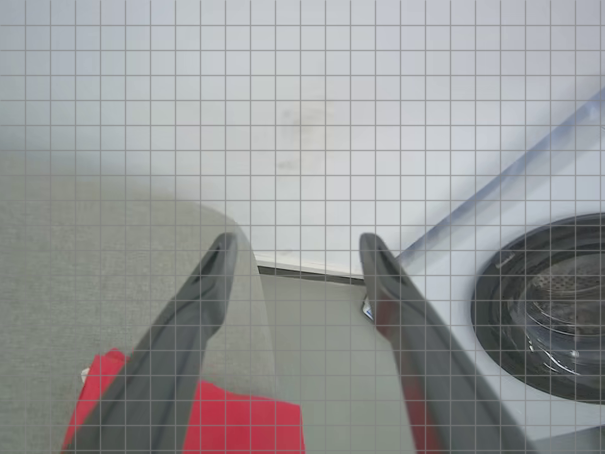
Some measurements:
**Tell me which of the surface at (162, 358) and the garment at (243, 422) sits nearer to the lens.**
surface at (162, 358)

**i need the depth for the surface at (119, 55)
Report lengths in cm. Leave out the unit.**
38.5

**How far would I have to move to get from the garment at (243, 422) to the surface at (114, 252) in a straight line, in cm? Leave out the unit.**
20.0

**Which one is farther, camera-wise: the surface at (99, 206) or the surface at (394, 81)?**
surface at (394, 81)

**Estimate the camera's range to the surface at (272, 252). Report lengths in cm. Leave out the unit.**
75.7

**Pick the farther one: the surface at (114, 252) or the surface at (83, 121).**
surface at (83, 121)

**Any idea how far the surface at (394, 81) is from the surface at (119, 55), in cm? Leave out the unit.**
40.1

